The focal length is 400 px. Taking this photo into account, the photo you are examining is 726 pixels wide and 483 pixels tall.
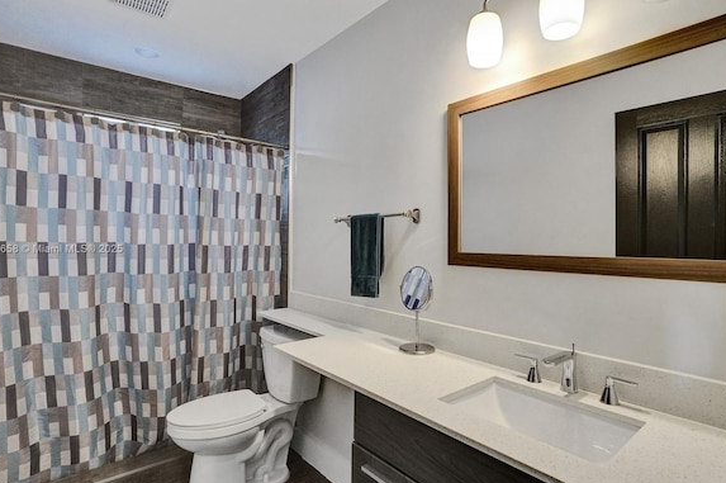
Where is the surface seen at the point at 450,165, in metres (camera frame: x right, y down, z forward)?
(0.34, -0.30, 1.58)

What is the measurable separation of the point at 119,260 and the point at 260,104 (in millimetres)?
1493

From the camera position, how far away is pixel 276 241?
2693 mm

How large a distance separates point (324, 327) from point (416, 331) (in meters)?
0.57

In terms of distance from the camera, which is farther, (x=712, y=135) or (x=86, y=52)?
(x=86, y=52)

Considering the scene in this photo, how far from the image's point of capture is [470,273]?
5.00 feet

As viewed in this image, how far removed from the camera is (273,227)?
2.68m

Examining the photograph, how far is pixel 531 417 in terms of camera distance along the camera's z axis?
3.94 feet

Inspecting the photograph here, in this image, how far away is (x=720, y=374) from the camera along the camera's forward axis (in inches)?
37.6

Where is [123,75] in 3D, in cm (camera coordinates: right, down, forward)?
(-164, -113, 278)

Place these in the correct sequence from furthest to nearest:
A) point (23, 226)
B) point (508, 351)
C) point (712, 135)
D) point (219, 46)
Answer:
point (219, 46) > point (23, 226) > point (508, 351) > point (712, 135)

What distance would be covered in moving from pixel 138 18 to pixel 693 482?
2793mm

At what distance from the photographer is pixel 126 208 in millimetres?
2211

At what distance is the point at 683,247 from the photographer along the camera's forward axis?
1024mm

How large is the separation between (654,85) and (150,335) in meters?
2.48

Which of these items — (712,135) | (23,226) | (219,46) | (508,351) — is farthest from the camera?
(219,46)

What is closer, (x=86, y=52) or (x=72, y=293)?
(x=72, y=293)

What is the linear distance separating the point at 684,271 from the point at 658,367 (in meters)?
0.26

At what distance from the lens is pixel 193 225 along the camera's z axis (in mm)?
2396

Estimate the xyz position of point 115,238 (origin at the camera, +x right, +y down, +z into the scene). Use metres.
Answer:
(-1.34, -0.01, 2.19)

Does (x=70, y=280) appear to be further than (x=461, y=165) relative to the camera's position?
Yes

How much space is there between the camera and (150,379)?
2244 mm

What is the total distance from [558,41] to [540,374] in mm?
1065
